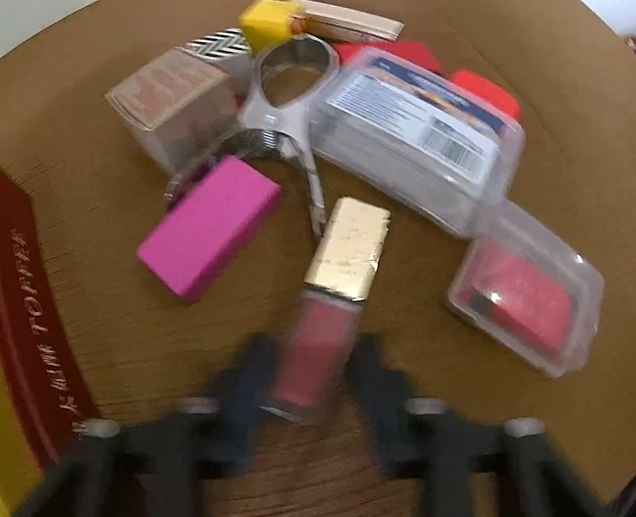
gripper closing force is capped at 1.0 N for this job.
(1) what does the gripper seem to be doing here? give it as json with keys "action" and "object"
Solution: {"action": "grasping or placing", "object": "small tube with a gold cap"}
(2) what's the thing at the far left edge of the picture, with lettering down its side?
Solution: it's a dark red package with light lettering that includes the word toffee.
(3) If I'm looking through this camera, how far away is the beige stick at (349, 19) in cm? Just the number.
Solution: 17.4
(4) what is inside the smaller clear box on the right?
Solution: a pinkish-red item
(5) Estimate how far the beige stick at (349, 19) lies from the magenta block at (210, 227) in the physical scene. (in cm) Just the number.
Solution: 16.1
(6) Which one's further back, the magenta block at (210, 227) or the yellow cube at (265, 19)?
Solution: yellow cube
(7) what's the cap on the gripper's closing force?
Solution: 1.0 N
